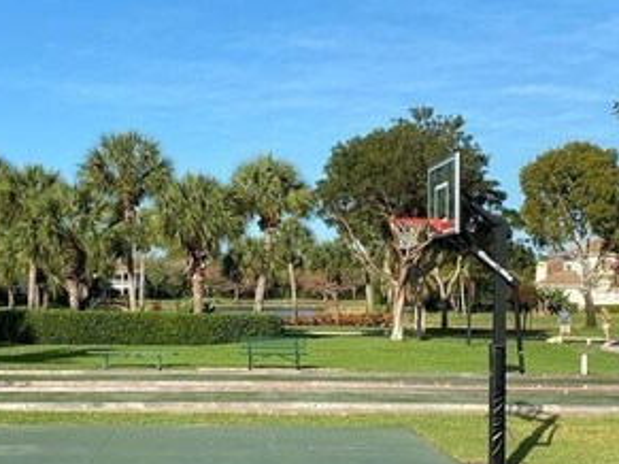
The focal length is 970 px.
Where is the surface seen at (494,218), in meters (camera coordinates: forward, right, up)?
(11.32, 2.14, 0.15)

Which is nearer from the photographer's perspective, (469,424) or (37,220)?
(469,424)

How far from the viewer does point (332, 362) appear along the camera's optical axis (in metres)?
30.2

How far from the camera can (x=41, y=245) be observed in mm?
45331

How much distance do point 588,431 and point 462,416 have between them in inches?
93.8

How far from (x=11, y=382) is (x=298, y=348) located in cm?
1033

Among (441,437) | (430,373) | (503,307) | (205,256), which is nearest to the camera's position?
(503,307)

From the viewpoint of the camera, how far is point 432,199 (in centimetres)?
1367

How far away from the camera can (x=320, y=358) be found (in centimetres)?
3215

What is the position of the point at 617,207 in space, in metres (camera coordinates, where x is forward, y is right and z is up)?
(53.71, 16.86, 1.29)

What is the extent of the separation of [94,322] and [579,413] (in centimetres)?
2570

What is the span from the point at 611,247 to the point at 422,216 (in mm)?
16569

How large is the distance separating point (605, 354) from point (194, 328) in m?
16.4

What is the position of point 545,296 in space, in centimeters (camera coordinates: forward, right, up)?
(7171, 1735, -483)

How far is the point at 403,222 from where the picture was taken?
3855 centimetres

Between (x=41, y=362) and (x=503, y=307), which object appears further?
(x=41, y=362)

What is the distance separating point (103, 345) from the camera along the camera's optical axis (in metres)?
39.1

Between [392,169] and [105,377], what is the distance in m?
23.2

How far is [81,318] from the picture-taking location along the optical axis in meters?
39.4

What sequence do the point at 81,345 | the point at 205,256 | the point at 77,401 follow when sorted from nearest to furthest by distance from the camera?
the point at 77,401
the point at 81,345
the point at 205,256

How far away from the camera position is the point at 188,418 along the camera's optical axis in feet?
53.0

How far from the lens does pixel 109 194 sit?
47587 mm

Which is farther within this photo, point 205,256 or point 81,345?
point 205,256
